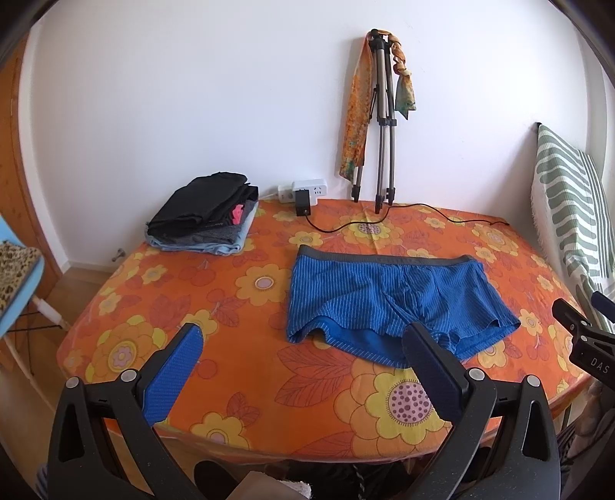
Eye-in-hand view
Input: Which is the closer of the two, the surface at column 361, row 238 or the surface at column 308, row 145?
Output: the surface at column 361, row 238
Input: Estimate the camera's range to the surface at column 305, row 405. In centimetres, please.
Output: ~22.5 cm
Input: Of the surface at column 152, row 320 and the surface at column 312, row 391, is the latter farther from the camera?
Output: no
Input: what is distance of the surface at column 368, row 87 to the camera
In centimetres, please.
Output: ~47.9 cm
